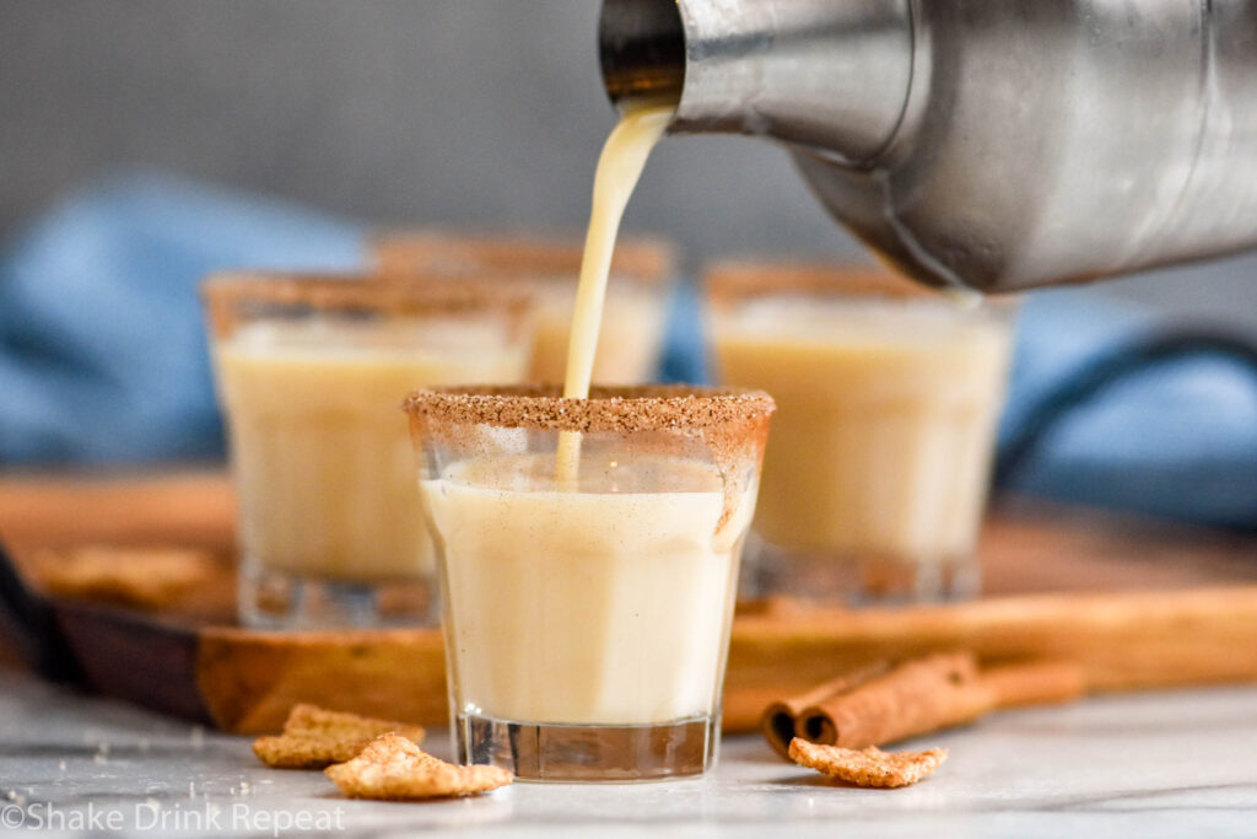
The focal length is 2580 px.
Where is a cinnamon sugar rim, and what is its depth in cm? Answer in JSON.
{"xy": [594, 408], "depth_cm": 33.4}
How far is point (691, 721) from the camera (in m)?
0.35
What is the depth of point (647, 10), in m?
0.34
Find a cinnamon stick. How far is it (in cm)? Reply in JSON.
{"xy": [918, 698], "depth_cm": 38.3}
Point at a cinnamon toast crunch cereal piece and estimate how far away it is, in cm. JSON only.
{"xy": [410, 774], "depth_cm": 33.5}
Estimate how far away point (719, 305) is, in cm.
46.6
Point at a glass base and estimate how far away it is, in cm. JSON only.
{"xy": [589, 749], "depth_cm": 34.6}
